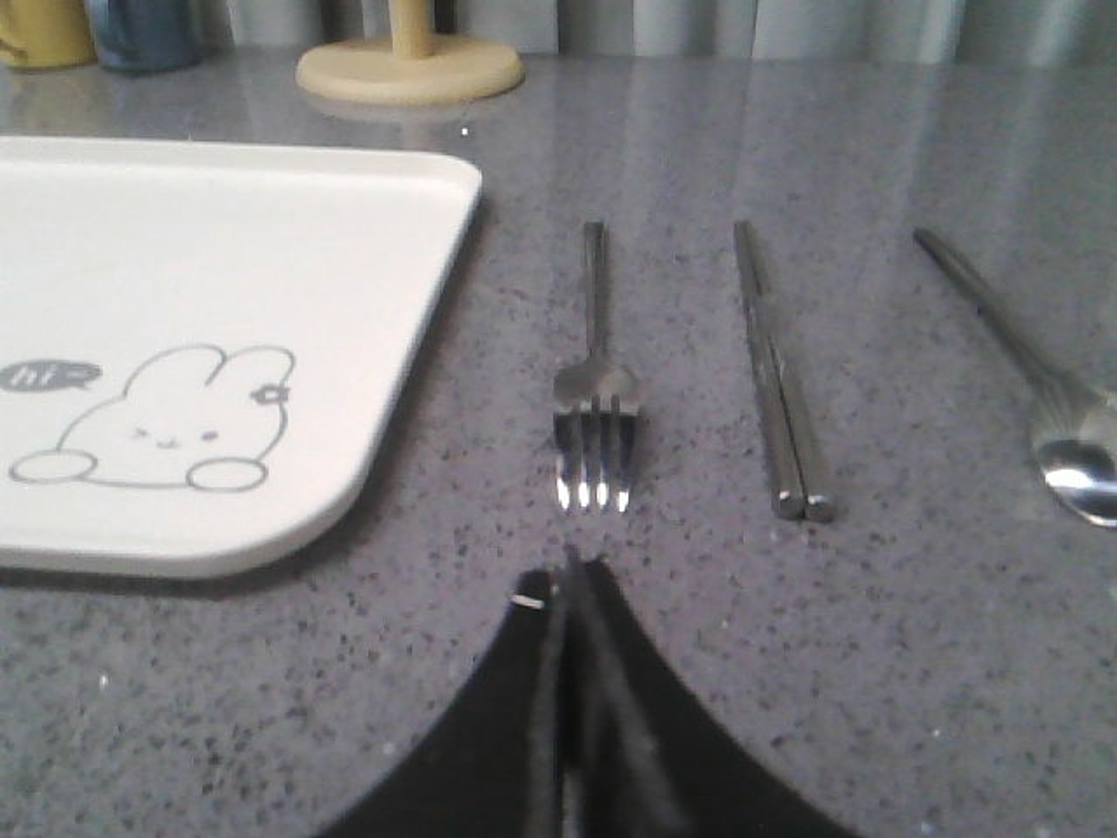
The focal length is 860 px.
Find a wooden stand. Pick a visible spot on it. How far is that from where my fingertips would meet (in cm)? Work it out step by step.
Where the fingertips would meet: pixel (575, 634), depth ≈ 11.7 cm
Wooden stand: pixel (416, 65), depth ≈ 56.0 cm
Forward = object depth - fingertip depth = 56.0 - 11.7 = 44.3 cm
Right of the fingertips ≈ -9.2 cm
Down from the fingertips ≈ -24.8 cm
Straight-line distance = √(forward² + right² + down²) = √(44.3² + (-9.2)² + (-24.8)²) = 51.6 cm
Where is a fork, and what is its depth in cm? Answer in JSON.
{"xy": [596, 391], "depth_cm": 24.6}
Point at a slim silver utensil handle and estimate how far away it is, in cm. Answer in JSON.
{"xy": [789, 498], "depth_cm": 21.4}
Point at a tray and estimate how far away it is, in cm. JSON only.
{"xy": [219, 304], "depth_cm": 30.5}
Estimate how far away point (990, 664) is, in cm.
17.8
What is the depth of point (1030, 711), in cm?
16.9
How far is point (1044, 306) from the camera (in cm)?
31.2
